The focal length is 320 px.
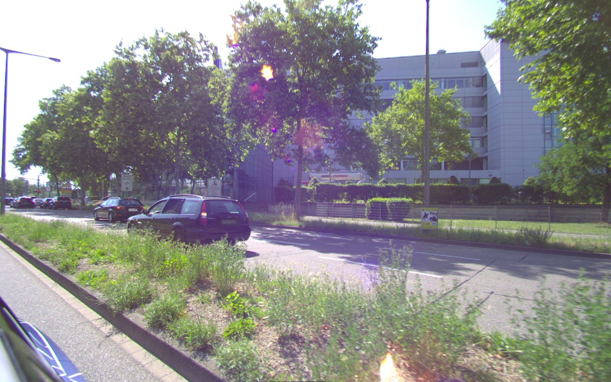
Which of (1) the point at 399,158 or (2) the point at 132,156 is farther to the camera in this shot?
(1) the point at 399,158

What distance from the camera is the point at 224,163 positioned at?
2813 centimetres

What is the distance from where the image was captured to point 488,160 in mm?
56472

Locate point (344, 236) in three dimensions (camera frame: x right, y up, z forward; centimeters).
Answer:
(196, -203, 1417)

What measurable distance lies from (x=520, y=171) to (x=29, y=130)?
76.1 m

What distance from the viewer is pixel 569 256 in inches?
363

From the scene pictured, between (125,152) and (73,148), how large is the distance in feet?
39.7

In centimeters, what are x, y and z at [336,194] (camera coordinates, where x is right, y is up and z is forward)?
(332, -41, 2981)

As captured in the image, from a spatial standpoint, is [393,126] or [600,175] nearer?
[600,175]

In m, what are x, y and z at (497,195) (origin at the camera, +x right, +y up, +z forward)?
(17.61, -0.46, 28.36)

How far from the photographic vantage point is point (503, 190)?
28167mm

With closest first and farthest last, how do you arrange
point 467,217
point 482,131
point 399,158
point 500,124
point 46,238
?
point 46,238
point 467,217
point 399,158
point 500,124
point 482,131

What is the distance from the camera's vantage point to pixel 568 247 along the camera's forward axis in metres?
9.58

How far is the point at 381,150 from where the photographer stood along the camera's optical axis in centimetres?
1704

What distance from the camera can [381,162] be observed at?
19.3 m

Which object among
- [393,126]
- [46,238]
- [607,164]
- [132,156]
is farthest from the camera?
[393,126]

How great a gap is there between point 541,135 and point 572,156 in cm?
3698

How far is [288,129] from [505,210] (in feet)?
64.7

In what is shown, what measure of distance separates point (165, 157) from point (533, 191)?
3313 centimetres

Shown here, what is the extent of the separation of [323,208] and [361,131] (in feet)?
39.2

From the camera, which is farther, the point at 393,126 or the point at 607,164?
the point at 393,126

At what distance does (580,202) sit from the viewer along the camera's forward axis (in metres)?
27.7

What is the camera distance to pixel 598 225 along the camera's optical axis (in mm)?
21517
